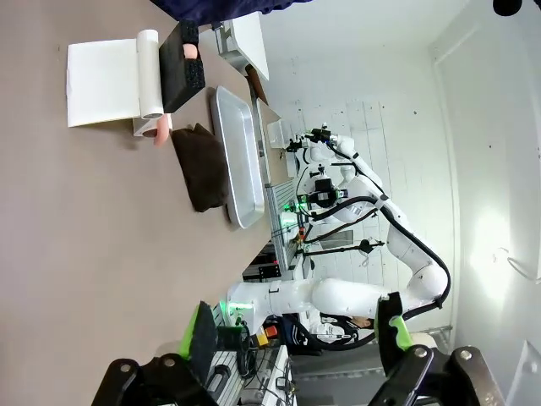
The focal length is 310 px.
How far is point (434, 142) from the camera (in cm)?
353.2
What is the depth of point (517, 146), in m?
2.06
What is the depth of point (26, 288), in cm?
20.5
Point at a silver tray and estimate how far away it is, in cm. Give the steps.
Location: (232, 114)
Endpoints: (227, 91), (250, 225)
Span in the image = √((250 - 227)² + (225 - 91)²) = 136 px
Physical span ≈ 36.6 cm
Depth = focal length × physical span / span in the image = 310 × 36.6 / 136 = 83.4 cm
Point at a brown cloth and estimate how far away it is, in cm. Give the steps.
Location: (199, 152)
Endpoints: (193, 129), (217, 207)
Span in the image = √((217 - 193)² + (207 - 129)²) = 82 px
Physical span ≈ 15.4 cm
Depth = focal length × physical span / span in the image = 310 × 15.4 / 82 = 58.2 cm
